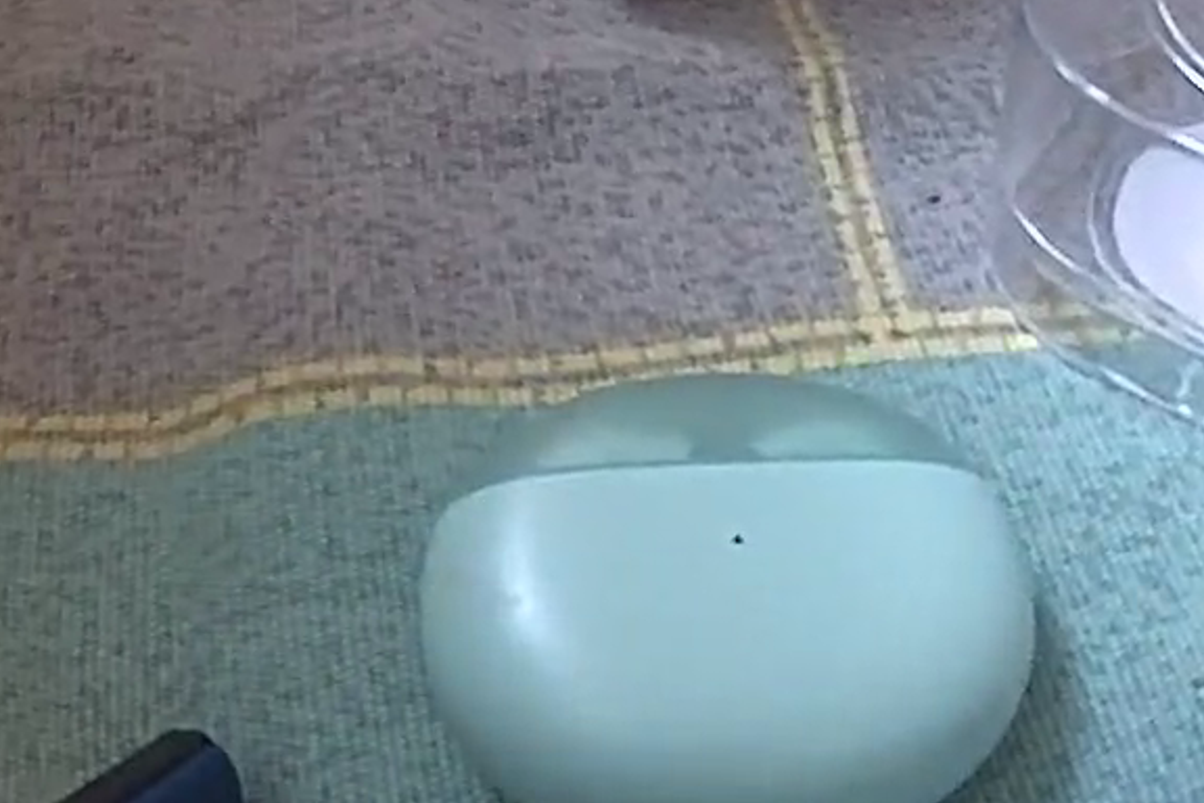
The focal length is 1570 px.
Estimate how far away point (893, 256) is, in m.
0.201
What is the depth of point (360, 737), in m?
0.156
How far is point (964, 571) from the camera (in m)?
0.148
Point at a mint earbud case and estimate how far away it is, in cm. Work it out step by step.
Location: (730, 634)
Edge pixels: (420, 632), (1038, 607)
Size in the image = sqrt((1038 - 420)^2 + (632 - 607)^2) = 619 px
True size ≈ 6.0 cm
Distance = focal length * true size / size in the image = 1570 * 6.0 / 619 = 15.2 cm
